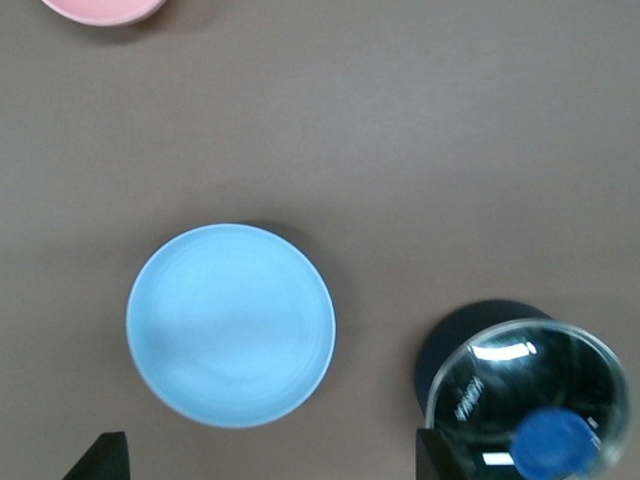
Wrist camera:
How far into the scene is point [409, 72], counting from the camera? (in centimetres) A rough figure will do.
44 centimetres
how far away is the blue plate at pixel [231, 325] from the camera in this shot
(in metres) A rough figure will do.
0.48 metres
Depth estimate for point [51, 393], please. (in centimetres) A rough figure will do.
49 centimetres
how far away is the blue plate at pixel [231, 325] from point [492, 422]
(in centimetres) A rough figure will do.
25 centimetres
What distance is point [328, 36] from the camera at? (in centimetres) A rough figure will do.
44 centimetres
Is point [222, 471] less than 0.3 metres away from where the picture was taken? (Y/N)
N
